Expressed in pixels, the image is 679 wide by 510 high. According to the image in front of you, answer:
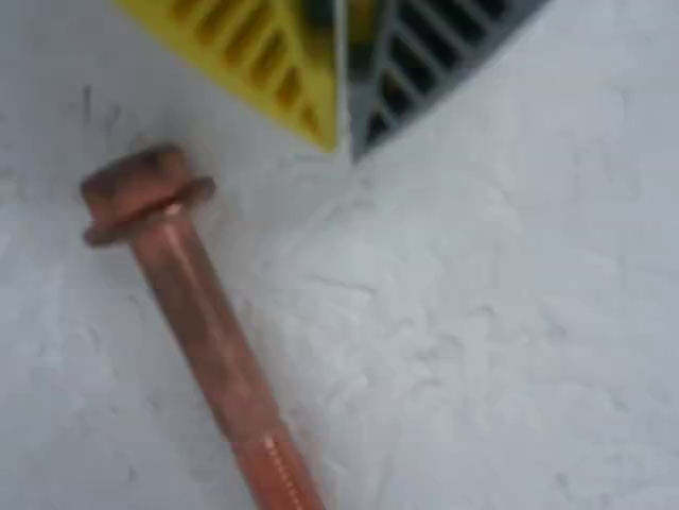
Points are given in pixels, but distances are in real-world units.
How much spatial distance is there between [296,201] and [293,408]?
62 millimetres

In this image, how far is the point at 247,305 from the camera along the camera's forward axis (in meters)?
0.15

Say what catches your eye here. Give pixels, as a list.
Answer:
- bolt (192, 308)

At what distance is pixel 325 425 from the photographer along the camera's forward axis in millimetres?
141

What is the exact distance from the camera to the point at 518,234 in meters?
0.15

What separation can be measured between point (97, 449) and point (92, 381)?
20 millimetres

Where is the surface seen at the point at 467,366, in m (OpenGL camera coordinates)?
(0.042, -0.035, -0.144)

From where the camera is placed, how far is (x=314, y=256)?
148 millimetres

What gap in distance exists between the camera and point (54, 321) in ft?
0.49

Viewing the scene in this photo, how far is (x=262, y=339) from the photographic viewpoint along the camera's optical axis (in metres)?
0.14

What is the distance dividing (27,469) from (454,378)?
0.13 m

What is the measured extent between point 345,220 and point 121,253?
71mm

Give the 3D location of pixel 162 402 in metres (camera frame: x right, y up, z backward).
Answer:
(-0.050, -0.046, -0.145)

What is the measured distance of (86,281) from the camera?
0.15m

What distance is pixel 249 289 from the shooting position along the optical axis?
147 mm
